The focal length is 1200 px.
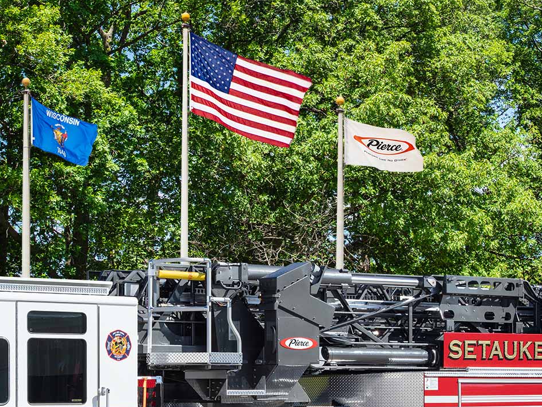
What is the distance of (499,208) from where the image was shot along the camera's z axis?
109 ft

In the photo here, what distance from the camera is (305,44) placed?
108 feet

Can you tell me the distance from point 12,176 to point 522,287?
1703 centimetres

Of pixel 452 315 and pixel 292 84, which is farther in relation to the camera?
pixel 292 84

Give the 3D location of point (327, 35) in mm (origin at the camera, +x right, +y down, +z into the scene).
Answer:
(1559, -4658, 33847)

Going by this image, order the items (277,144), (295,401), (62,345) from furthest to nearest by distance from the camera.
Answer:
(277,144) > (295,401) > (62,345)

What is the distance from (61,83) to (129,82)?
460cm

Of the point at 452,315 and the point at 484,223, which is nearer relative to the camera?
the point at 452,315

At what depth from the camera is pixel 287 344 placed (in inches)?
525

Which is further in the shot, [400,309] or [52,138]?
[52,138]

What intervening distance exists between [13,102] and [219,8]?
22.2ft

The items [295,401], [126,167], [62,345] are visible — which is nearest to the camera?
[62,345]

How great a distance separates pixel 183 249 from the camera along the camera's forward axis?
1715 cm

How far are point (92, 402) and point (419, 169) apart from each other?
10.7 metres

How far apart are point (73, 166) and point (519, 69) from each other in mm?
19915

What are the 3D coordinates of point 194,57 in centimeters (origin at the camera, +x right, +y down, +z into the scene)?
(-128, -243, 2009)

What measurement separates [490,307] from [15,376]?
6.80 m

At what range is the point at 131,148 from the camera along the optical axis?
31560 mm

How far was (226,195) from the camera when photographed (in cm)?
3224

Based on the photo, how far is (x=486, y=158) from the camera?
117 feet

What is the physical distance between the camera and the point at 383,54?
107 ft

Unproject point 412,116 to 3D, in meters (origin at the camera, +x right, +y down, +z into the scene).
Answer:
(3.71, -2.28, 32.22)

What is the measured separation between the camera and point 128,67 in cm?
3390
